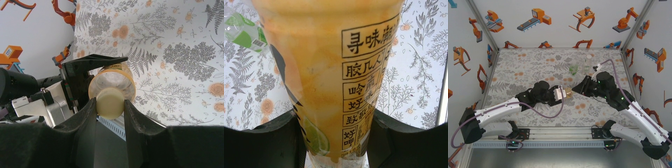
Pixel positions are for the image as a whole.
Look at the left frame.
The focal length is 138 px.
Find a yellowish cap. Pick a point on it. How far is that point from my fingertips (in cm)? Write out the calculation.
Where the fingertips would meet: at (110, 101), depth ≈ 14.9 cm
Yellowish cap: at (109, 103), depth ≈ 13.7 cm
Ahead = object depth - fingertip depth = 13.7 - 14.9 = -1.2 cm
Right of the fingertips ≈ -0.1 cm
Down from the fingertips ≈ 0.1 cm
Straight-line distance = sqrt(ahead^2 + right^2 + down^2) = sqrt((-1.2)^2 + (-0.1)^2 + 0.1^2) = 1.2 cm
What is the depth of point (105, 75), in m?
0.169
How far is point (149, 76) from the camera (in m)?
0.421
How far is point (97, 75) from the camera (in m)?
0.172
